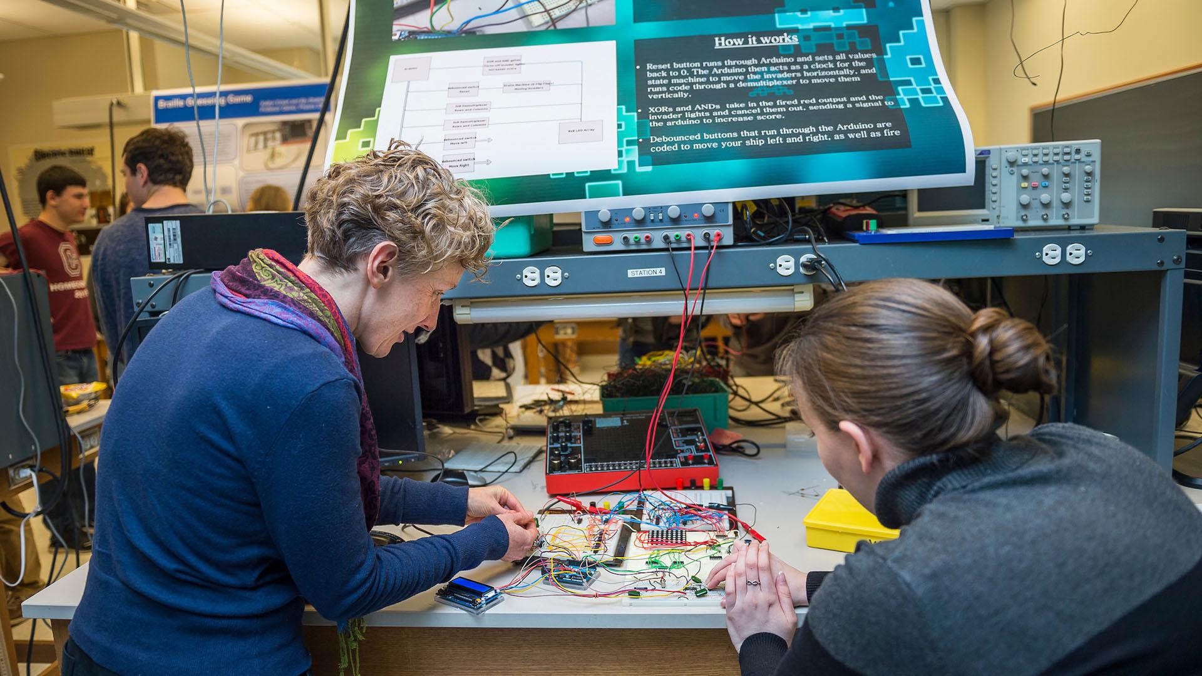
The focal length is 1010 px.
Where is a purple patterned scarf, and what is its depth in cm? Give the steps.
Location: (312, 319)
Edge pixels: (251, 251), (379, 511)
Apparent span = √((379 - 251)² + (511 - 251)²) = 290 px
Physical span ≈ 44.3 cm
Distance from the camera = focal length × physical span / apparent span = 1010 × 44.3 / 290 = 154.3 cm
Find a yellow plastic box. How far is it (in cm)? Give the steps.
Location: (842, 523)
Edge pixels: (802, 520), (898, 532)
Apparent span = √((898 - 802)² + (532 - 520)²) = 97 px
Physical span ≈ 17.6 cm
Distance from the camera = focal length × physical span / apparent span = 1010 × 17.6 / 97 = 183.3 cm
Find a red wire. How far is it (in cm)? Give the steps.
Location: (673, 365)
Edge pixels: (640, 485), (690, 232)
Apparent span = √((690 - 640)² + (485 - 232)²) = 258 px
Physical span ≈ 51.9 cm
Distance from the camera = focal length × physical span / apparent span = 1010 × 51.9 / 258 = 203.2 cm
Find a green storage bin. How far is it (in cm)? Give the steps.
Location: (697, 402)
Edge pixels: (601, 402), (729, 410)
Apparent span = √((729 - 601)² + (410 - 402)²) = 128 px
Physical span ≈ 31.0 cm
Distance from the camera = focal length × physical span / apparent span = 1010 × 31.0 / 128 = 244.6 cm
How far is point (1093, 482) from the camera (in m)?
1.251
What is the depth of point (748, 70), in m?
2.179
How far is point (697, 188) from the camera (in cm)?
208.2
